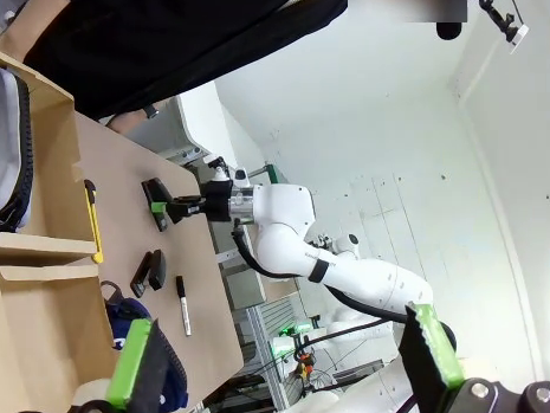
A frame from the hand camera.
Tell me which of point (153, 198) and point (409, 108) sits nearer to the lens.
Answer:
point (153, 198)
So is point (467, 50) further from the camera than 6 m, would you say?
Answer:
nope
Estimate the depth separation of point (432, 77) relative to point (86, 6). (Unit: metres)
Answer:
around 2.64 m
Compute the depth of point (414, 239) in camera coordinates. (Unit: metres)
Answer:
around 3.26 m
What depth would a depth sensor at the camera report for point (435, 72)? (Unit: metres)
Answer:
around 3.26 m
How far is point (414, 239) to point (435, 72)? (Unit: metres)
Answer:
around 1.38 m
